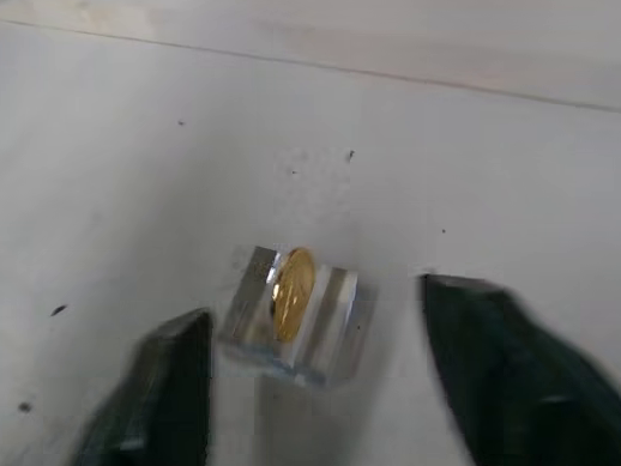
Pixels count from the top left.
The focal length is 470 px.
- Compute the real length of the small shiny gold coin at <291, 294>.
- 2.5 cm
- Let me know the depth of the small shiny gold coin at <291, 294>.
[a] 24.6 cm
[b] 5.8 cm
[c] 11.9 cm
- c
